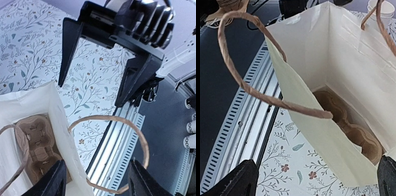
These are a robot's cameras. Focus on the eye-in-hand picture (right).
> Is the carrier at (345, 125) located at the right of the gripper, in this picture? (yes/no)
yes
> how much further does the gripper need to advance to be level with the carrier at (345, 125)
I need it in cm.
22.3cm
